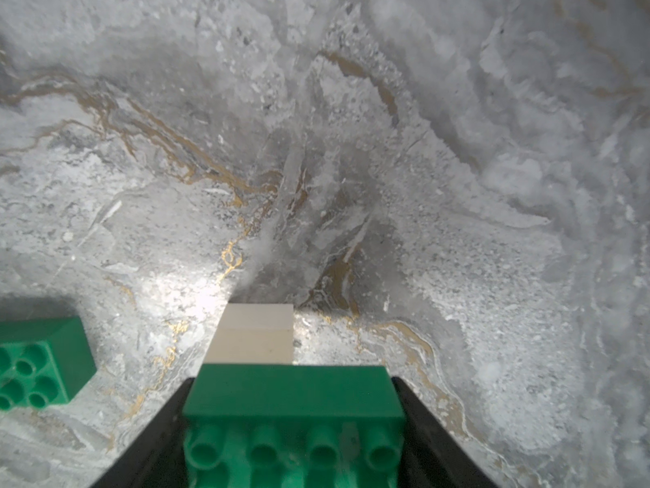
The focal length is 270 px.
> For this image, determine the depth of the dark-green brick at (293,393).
Approx. 7.4 centimetres.
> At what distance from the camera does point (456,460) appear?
Approx. 6.5 centimetres.
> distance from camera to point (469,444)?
Approx. 16.3 centimetres.
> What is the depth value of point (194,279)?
Approx. 11.9 centimetres.
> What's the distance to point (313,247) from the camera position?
Approx. 12.1 centimetres.
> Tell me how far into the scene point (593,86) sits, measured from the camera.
Approx. 11.3 centimetres.
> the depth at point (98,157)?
Approx. 10.0 centimetres.
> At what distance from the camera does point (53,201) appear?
Approx. 10.3 centimetres.
